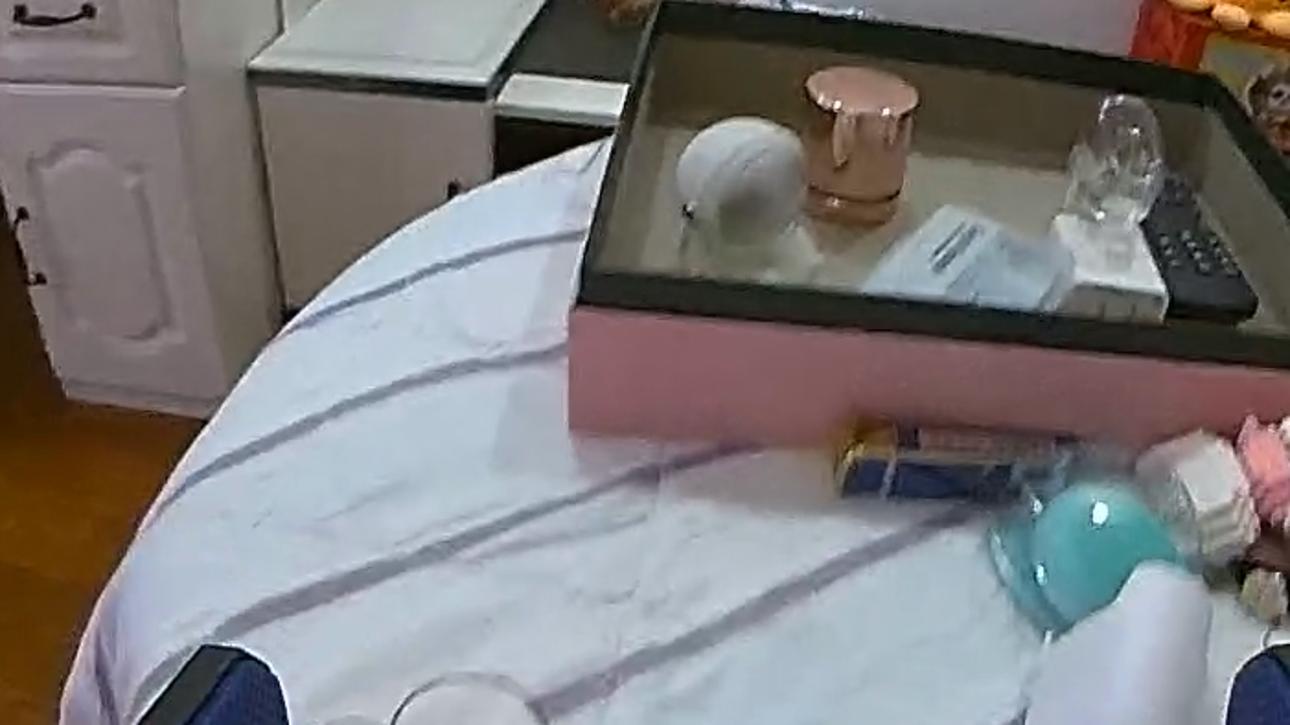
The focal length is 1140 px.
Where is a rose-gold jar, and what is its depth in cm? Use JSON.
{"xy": [860, 148], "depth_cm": 44.5}
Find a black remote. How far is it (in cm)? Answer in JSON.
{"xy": [1200, 267], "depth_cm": 43.2}
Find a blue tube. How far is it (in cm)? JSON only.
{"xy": [943, 460], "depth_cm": 33.8}
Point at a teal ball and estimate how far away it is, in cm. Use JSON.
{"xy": [1099, 552], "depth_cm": 30.0}
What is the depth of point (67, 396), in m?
1.341
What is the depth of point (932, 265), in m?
0.386
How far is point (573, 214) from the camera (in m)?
0.457
